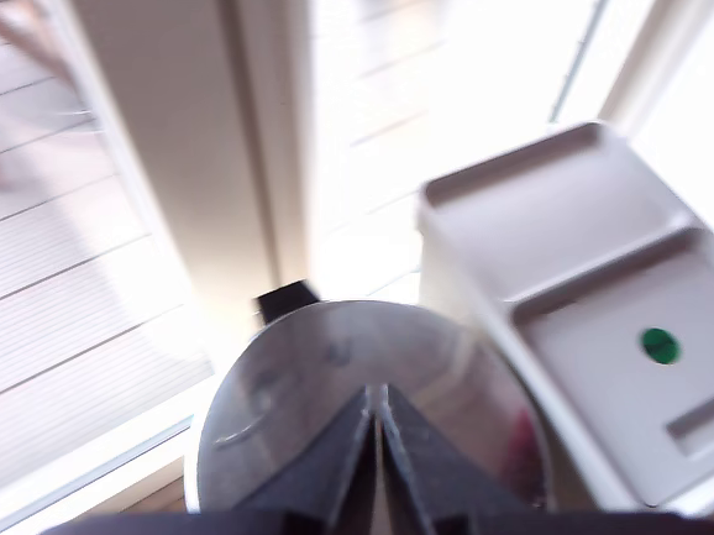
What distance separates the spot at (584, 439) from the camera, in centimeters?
44.3cm.
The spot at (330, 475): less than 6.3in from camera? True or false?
True.
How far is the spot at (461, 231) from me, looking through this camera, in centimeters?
55.1cm.
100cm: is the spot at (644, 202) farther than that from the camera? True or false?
False.
